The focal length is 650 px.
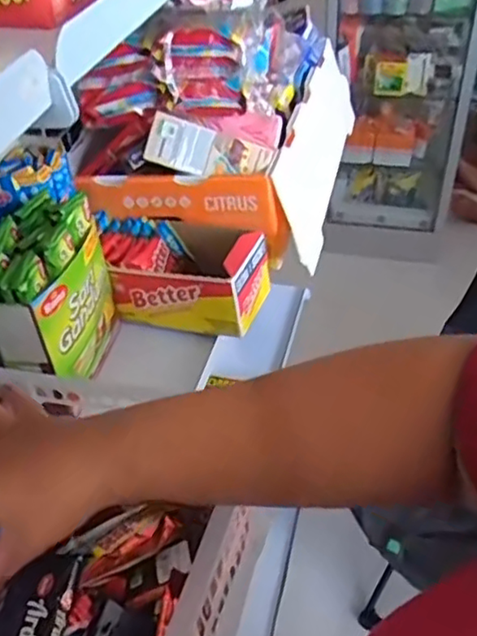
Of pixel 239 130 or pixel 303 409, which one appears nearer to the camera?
pixel 303 409

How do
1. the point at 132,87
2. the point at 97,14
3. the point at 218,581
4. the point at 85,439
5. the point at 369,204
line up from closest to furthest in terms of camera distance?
1. the point at 85,439
2. the point at 218,581
3. the point at 97,14
4. the point at 132,87
5. the point at 369,204

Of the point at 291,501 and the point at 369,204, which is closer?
the point at 291,501

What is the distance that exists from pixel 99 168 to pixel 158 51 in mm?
194

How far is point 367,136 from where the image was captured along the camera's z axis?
233.9 centimetres

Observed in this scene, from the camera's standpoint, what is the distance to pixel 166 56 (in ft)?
2.543

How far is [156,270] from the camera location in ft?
2.534

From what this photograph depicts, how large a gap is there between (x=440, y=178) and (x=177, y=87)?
1.933 meters

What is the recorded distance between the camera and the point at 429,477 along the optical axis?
37.7 cm

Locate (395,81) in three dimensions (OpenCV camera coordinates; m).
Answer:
(0.487, -0.731, 2.094)

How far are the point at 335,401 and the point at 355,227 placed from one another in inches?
81.32

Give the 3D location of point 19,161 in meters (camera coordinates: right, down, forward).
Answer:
(-0.255, -0.181, 0.770)

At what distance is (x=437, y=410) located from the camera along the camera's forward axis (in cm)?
38.0

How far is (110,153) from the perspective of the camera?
2.907ft

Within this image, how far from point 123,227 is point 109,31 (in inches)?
11.25

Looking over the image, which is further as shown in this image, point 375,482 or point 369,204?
point 369,204

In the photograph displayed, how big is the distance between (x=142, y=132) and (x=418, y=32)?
6.490 ft

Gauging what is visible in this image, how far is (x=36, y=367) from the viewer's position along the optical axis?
0.645 meters

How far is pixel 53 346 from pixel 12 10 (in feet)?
1.045

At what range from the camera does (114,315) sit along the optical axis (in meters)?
0.806

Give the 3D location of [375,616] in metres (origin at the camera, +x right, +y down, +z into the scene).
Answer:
(0.301, 0.658, 1.398)

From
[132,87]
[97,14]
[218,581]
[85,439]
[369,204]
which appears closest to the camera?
[85,439]

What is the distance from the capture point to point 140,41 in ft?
2.624
